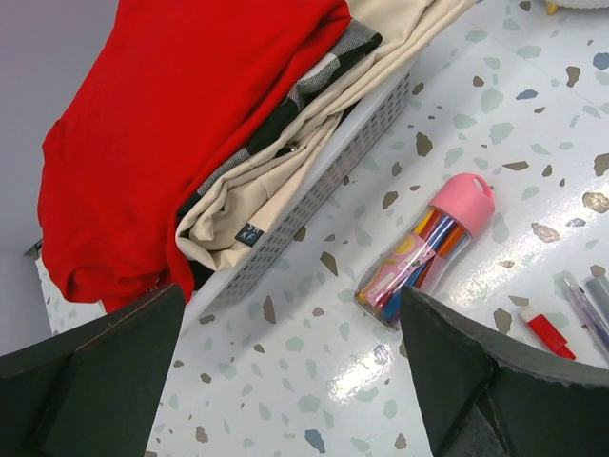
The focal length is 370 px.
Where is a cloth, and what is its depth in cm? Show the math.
Location: (360, 40)
Edge pixels: (179, 218), (369, 28)
Size in pixels = sqrt((369 - 179)**2 + (218 - 28)**2) = 269 px
Physical size ~ 17.3 cm
Depth = focal length * physical size / size in pixels = 370 * 17.3 / 269 = 23.8 cm
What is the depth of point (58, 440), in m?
0.073
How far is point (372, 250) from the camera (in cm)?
32.8
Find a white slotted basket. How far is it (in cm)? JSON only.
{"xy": [383, 97], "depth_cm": 24.5}
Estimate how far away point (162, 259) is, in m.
0.257
